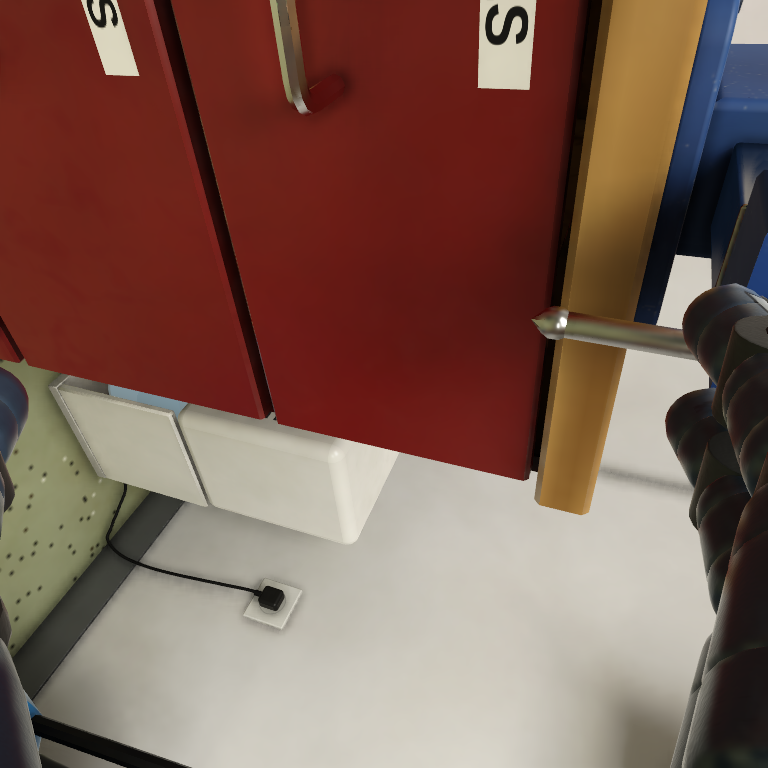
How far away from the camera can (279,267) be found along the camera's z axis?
0.372 m

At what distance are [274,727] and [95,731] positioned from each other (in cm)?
29.8

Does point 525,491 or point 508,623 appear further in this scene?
point 525,491

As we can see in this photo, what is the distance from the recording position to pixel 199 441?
3.342 feet

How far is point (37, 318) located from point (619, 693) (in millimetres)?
1005

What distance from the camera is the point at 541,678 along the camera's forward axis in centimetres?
103.8

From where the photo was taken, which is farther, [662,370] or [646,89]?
[662,370]

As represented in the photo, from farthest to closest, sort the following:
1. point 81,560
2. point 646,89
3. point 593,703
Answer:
point 81,560 > point 593,703 > point 646,89

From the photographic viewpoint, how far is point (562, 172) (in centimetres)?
27.8

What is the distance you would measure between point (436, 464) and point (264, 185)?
1129 millimetres

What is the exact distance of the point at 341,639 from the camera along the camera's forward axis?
111.4cm

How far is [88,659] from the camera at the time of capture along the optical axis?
1118 millimetres

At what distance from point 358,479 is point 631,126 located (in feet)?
2.686

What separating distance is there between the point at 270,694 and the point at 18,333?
0.781 meters

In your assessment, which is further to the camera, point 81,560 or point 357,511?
point 81,560

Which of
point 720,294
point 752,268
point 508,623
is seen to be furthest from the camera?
point 508,623

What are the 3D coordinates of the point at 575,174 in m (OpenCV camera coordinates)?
(0.224, -0.245, 0.726)

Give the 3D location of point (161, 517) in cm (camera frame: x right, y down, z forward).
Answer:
(-48.1, 28.9, 134.2)

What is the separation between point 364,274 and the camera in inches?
13.87

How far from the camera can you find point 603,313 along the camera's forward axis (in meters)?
0.301

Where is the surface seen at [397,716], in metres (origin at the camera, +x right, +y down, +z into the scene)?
(0.022, 0.540, 1.008)

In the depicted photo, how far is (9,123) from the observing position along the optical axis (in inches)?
14.85

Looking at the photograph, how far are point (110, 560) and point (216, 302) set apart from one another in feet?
3.447
